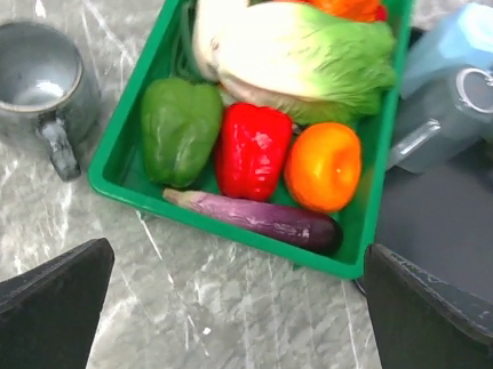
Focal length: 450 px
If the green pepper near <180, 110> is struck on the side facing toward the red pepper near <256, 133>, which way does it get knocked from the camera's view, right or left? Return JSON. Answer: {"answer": "left"}
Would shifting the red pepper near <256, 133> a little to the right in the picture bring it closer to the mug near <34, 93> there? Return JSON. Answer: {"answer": "no"}
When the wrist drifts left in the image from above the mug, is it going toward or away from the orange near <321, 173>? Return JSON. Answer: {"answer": "away from"}
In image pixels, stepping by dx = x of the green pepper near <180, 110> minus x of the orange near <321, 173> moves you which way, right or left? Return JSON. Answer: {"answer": "left"}
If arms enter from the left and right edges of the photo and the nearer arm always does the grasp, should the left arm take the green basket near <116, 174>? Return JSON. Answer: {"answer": "yes"}
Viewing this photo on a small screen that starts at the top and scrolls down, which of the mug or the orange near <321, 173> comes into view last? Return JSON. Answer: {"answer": "the orange"}
